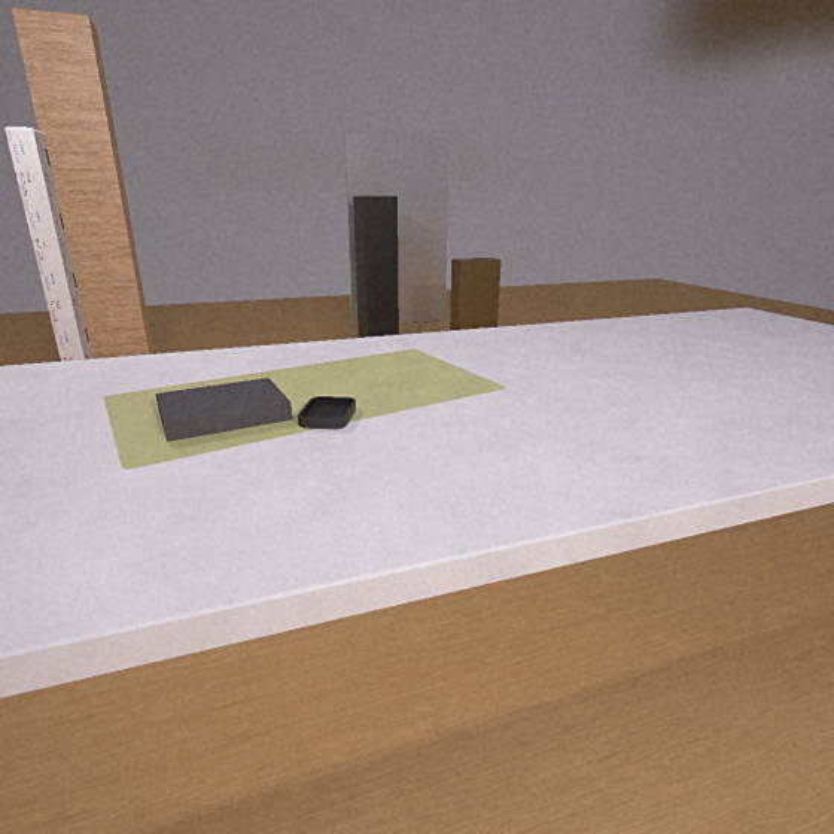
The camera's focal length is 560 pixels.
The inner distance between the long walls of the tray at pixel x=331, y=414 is 1.8 inches.
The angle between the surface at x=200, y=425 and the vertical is 1 degree.
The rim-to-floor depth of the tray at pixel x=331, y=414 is 0.3 inches.
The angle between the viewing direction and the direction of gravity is 68 degrees.
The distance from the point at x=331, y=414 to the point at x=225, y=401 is 4.3 inches.
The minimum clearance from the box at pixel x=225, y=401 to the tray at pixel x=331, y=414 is 0.4 inches.
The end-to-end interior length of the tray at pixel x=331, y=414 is 2.4 inches.
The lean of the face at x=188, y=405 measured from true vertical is 90 degrees.
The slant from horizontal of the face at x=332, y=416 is 6 degrees.
